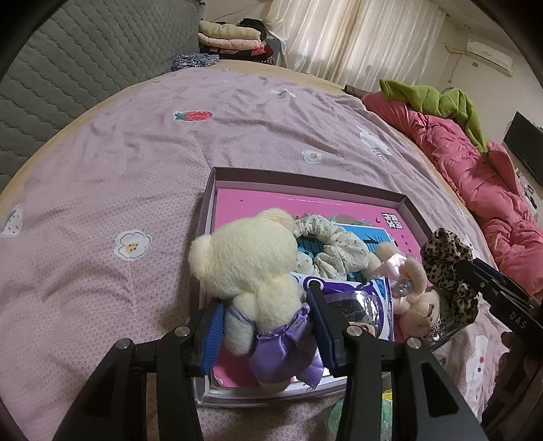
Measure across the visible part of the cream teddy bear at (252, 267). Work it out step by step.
Physical size ≈ 5.8 cm
Opposite edges: (231, 221), (280, 327)
Size in pixels = √((280 - 231)² + (327 - 221)²) = 117 px
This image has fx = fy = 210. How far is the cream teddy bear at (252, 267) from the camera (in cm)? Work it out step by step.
Depth = focal length × physical size / size in pixels = 210 × 5.8 / 117 = 10.4 cm
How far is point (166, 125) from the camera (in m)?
0.298
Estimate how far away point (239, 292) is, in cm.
9.8
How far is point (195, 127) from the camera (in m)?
0.309
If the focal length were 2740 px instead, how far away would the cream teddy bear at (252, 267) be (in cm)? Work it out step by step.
Depth = focal length × physical size / size in pixels = 2740 × 5.8 / 117 = 135.8 cm
